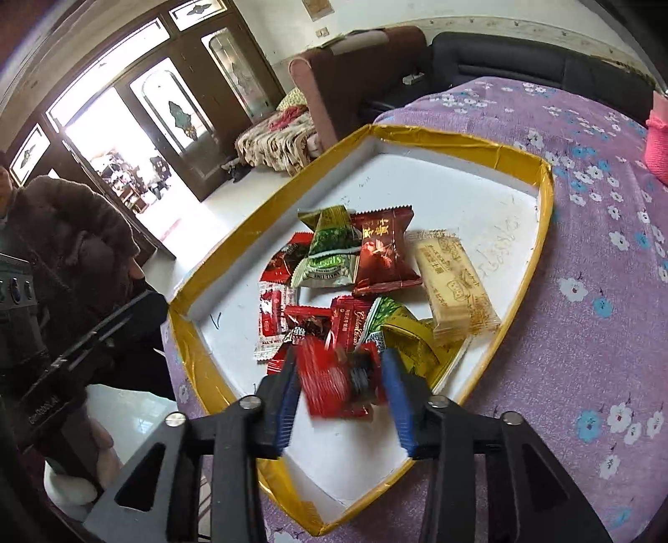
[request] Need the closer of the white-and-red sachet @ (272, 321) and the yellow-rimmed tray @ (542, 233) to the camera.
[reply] The yellow-rimmed tray
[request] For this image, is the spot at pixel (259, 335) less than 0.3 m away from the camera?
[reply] Yes
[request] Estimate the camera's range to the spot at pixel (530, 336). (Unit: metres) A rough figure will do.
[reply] 0.13 m
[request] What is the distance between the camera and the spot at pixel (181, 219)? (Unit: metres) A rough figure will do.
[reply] 2.56 m
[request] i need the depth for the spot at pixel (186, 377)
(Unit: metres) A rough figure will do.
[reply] 0.20 m
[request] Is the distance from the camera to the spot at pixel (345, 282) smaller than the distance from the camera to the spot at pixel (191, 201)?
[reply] Yes
